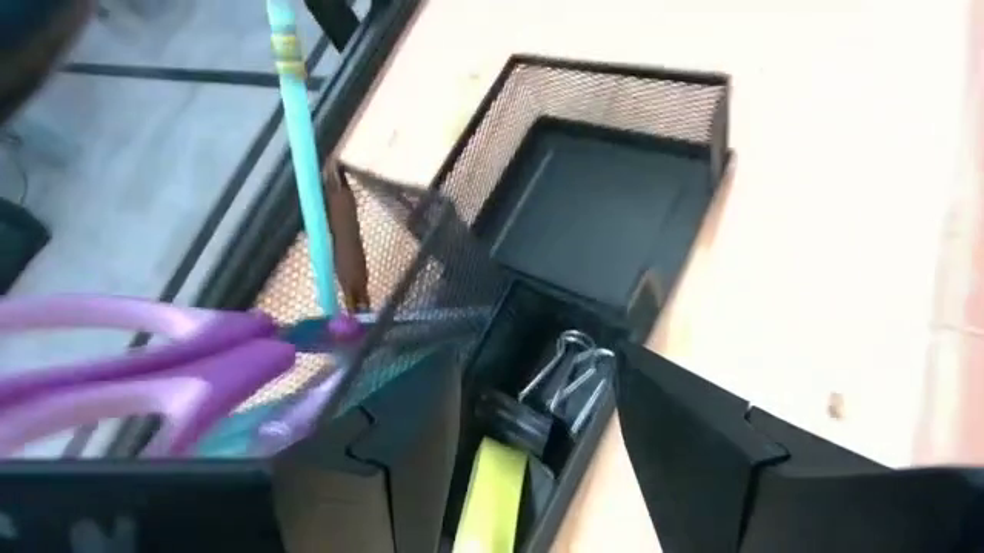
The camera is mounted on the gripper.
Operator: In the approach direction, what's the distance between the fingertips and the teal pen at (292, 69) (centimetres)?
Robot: 5 centimetres
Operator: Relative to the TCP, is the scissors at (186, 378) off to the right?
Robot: no
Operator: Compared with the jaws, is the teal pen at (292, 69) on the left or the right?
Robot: left
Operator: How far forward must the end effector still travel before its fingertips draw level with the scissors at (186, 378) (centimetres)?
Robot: 1 centimetre
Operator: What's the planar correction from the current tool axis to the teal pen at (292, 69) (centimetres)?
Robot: 7 centimetres to the left, 6 centimetres up
